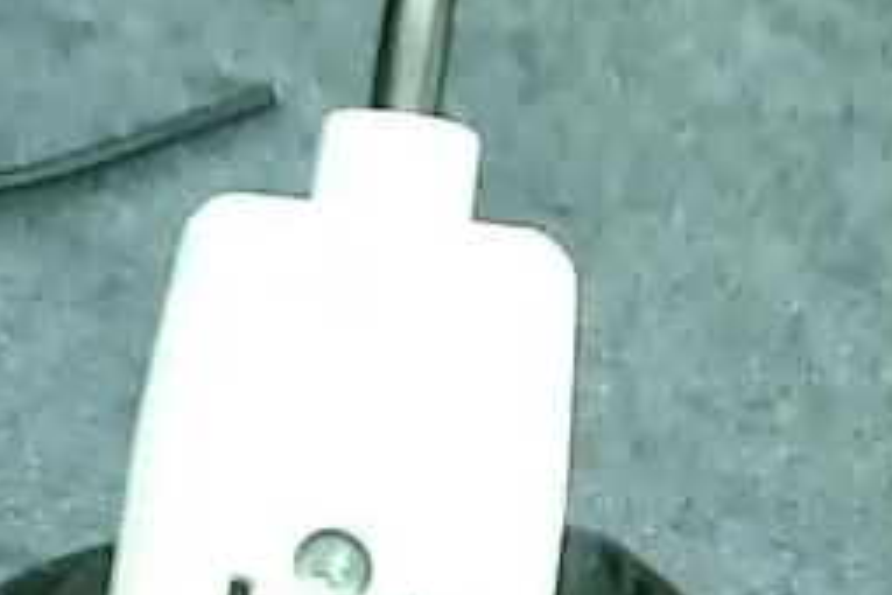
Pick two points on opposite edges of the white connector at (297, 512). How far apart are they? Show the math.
True span ≈ 3.1 cm
Opposite edges: (132, 489), (557, 550)
Span in pixels = √((557 - 132)² + (550 - 489)²) = 429 px
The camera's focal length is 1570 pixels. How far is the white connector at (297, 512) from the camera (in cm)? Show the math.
Depth = focal length × true span / span in pixels = 1570 × 3.1 / 429 = 11.3 cm
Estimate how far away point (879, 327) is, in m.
0.259
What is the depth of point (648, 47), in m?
0.245
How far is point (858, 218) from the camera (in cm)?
25.6
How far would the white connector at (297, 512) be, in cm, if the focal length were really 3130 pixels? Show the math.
Depth = focal length × true span / span in pixels = 3130 × 3.1 / 429 = 22.6 cm
